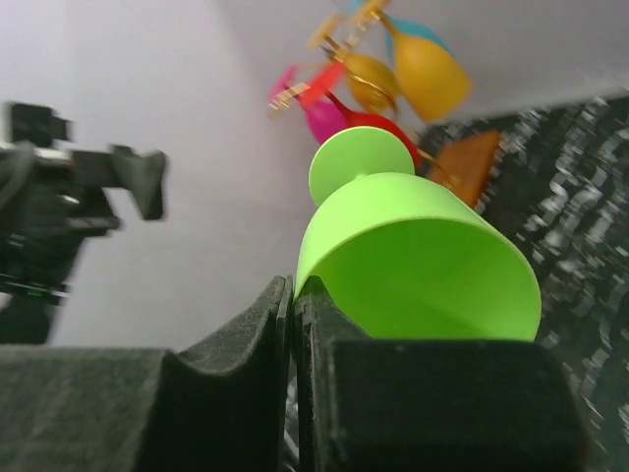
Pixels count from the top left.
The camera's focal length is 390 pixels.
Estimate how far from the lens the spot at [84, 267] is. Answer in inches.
Somewhere near 26.8 inches.
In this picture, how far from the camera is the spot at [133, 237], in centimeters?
Maybe 70.6 centimeters.
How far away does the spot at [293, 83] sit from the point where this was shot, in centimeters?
Estimated at 79.7 centimeters.
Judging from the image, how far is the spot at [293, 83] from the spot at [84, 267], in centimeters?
Roughly 53.5 centimeters.
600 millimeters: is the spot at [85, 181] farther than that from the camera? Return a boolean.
False
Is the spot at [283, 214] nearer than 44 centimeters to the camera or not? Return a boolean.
False
